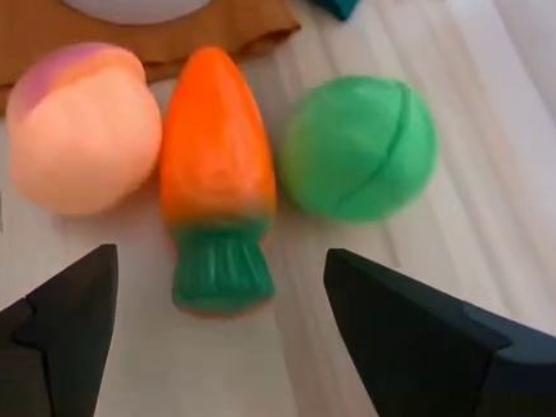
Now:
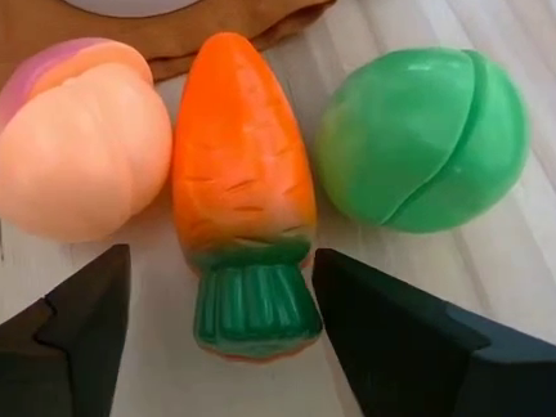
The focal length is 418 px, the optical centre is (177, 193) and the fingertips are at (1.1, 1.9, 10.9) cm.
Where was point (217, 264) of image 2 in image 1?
[195, 236]
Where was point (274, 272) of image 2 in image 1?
[240, 244]
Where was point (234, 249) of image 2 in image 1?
[210, 224]
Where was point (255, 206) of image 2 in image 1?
[229, 191]
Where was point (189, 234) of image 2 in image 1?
[173, 211]
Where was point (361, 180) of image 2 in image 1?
[313, 178]
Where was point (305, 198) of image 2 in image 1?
[268, 188]
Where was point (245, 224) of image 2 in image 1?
[220, 205]
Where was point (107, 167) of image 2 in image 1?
[111, 154]
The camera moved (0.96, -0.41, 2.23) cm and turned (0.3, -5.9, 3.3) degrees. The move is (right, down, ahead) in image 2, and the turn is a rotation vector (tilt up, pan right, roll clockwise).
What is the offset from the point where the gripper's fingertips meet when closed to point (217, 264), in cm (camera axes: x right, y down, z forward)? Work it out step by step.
Same point in image 1: (195, 236)
Lens distortion: small
Corrected for the turn = (195, 236) rotated by (-0.3, 5.9, -3.3) degrees = (241, 236)
Parallax in y = 236 - 264 = -28 px
Pixels from centre = 236 - 193 = 43 px
Depth = (focal length · move down - pixels from centre · move ahead) / parallax = (418 · (-0.41) - 43 · 2.23) / (-28) = (-171.38 - 95.89) / (-28) = -267.27 / (-28) = 9.5 cm
Right of the camera = (x - centre x) · depth / focal length = (217 - 177) · 9.5 / 418 = 0.9 cm
Down from the camera = (y - centre y) · depth / focal length = (264 - 193) · 9.5 / 418 = 1.6 cm
Offset = (right, down, depth) - fingertips = (0.9, 1.6, 9.5) - (1.1, 1.9, 10.9) = (-0.2, -0.3, -1.4) cm
If I closed now, would that point be between the fingertips? yes
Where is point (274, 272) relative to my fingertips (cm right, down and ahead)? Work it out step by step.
Same point in image 1: (240, 244)
Lens distortion: small
Corrected for the turn = (240, 244) rotated by (-0.3, 5.9, -3.3) degrees = (288, 242)
Parallax in y = 242 - 272 = -30 px
Pixels from centre = 242 - 193 = 49 px
Depth = (focal length · move down - pixels from centre · move ahead) / parallax = (418 · (-0.41) - 49 · 2.23) / (-30) = (-171.38 - 109.27) / (-30) = -280.65 / (-30) = 9.4 cm
Right of the camera = (x - centre x) · depth / focal length = (274 - 177) · 9.4 / 418 = 2.2 cm
Down from the camera = (y - centre y) · depth / focal length = (272 - 193) · 9.4 / 418 = 1.8 cm
Offset = (right, down, depth) - fingertips = (2.2, 1.8, 9.4) - (1.1, 1.9, 10.9) = (1.1, -0.1, -1.5) cm
If I closed now, would that point be between the fingertips? yes
